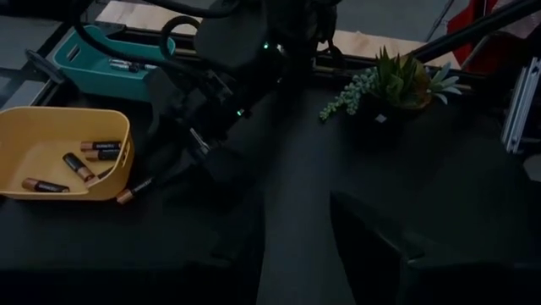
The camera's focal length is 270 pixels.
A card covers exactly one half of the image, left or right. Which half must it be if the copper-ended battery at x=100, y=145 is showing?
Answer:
right
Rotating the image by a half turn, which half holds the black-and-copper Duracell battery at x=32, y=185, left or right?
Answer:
right
